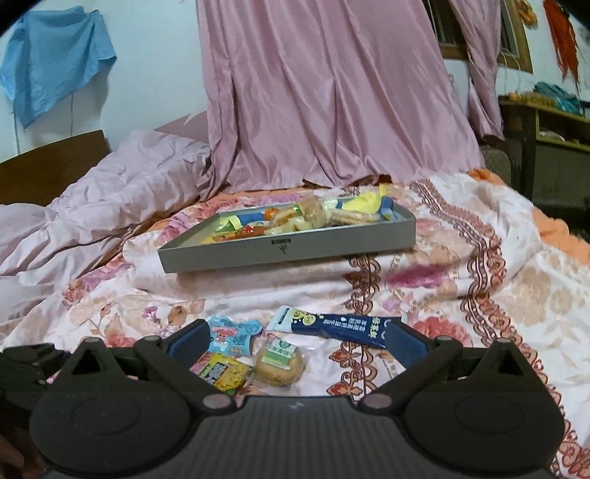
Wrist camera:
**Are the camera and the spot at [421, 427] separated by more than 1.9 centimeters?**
Yes.

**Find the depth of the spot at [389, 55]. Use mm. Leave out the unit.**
805

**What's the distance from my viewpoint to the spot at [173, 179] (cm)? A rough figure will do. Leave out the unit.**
91

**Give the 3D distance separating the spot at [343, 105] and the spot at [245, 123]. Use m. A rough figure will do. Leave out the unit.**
0.42

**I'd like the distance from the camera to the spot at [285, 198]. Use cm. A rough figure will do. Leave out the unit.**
66

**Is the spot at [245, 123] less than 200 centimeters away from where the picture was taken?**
Yes.

